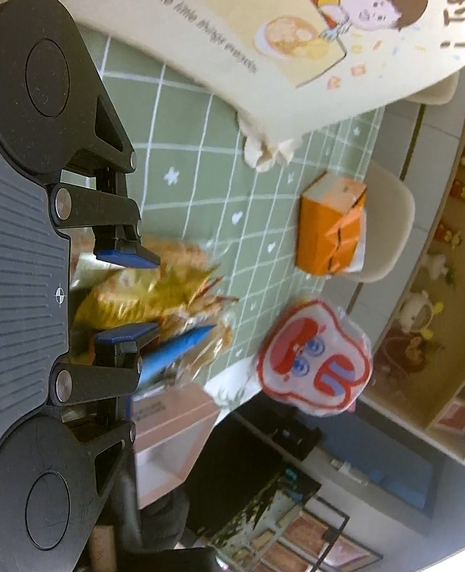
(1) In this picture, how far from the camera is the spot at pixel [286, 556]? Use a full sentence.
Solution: Looking through the camera, the spot at pixel [286, 556] is about 208.9cm away.
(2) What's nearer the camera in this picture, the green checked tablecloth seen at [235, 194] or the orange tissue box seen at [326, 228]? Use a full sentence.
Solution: Of the green checked tablecloth seen at [235, 194] and the orange tissue box seen at [326, 228], the one in front from the camera's view is the green checked tablecloth.
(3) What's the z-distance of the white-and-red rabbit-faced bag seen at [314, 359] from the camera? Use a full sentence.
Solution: The camera depth at the white-and-red rabbit-faced bag seen at [314, 359] is 52.3cm.
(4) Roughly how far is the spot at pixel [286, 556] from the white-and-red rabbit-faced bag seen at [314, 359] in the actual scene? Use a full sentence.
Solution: The distance of the spot at pixel [286, 556] from the white-and-red rabbit-faced bag seen at [314, 359] is about 295.7cm.
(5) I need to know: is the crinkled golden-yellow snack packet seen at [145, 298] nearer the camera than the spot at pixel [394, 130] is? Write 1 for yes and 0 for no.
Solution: 1
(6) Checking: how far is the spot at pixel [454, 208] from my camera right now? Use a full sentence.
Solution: The spot at pixel [454, 208] has a depth from the camera of 108.6cm.
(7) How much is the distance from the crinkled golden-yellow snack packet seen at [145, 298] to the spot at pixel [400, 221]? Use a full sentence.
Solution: In the real scene, the crinkled golden-yellow snack packet seen at [145, 298] and the spot at pixel [400, 221] are separated by 92.3cm, point to point.
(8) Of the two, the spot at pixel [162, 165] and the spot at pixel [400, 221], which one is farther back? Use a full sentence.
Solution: Between the spot at pixel [162, 165] and the spot at pixel [400, 221], the greater distance from the camera belongs to the spot at pixel [400, 221].
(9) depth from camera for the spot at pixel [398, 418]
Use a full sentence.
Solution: The estimated depth of the spot at pixel [398, 418] from the camera is 120.9cm.
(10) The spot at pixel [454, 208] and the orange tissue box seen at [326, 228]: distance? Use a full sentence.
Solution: The estimated distance from the orange tissue box seen at [326, 228] to the spot at pixel [454, 208] is 113.2cm.
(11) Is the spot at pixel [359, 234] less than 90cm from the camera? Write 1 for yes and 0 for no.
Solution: 1
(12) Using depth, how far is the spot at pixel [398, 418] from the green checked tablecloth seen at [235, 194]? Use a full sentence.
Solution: The straight-line distance between the spot at pixel [398, 418] and the green checked tablecloth seen at [235, 194] is 139.8cm.
